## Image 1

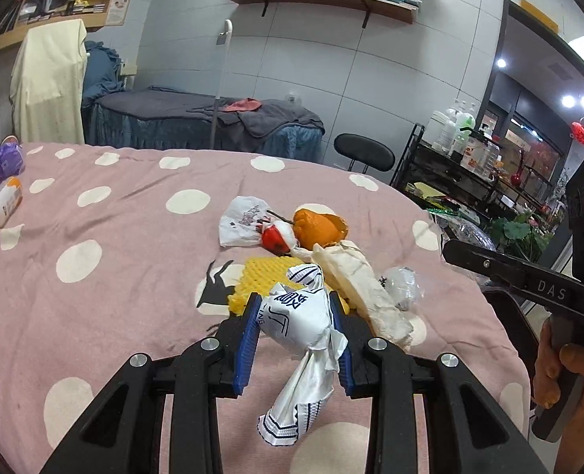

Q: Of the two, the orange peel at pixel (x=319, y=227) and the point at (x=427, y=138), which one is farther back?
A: the point at (x=427, y=138)
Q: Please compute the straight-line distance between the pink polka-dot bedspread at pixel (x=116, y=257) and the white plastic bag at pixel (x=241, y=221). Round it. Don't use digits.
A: sixteen centimetres
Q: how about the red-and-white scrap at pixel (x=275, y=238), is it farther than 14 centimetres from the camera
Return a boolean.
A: true
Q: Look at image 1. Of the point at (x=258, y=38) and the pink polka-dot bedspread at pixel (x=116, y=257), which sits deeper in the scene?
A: the point at (x=258, y=38)
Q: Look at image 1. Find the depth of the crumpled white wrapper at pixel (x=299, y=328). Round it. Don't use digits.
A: nine centimetres
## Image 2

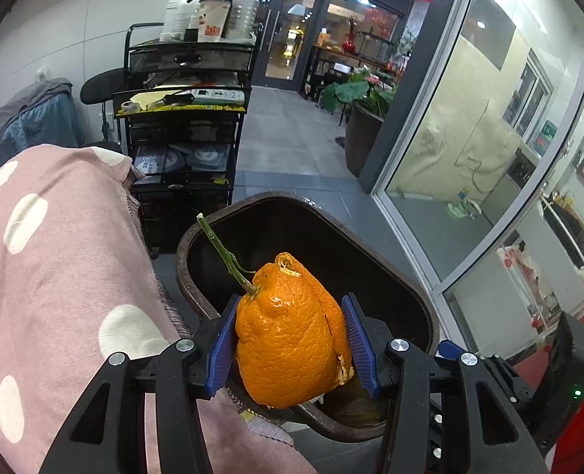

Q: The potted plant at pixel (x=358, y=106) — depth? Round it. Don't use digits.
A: one hundred sixty-three centimetres
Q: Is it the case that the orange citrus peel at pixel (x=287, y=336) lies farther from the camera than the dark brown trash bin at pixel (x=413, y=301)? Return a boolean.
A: false
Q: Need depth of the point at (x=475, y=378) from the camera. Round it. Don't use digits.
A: five centimetres
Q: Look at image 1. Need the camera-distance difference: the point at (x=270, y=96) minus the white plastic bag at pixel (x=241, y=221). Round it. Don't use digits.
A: one hundred nine centimetres
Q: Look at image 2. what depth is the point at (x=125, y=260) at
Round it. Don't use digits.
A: eighteen centimetres
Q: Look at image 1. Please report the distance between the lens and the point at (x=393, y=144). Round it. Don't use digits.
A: one hundred eighteen centimetres
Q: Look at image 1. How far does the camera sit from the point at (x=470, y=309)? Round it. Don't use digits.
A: twenty-five centimetres
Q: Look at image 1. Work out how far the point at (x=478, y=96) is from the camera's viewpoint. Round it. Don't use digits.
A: eighty-two centimetres
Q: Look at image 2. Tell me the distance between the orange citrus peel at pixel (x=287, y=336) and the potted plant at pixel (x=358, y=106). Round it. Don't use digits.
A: one hundred ninety-three centimetres
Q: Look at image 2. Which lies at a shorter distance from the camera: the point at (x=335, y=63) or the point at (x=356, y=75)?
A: the point at (x=356, y=75)
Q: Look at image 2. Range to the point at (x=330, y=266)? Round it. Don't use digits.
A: thirty-six centimetres
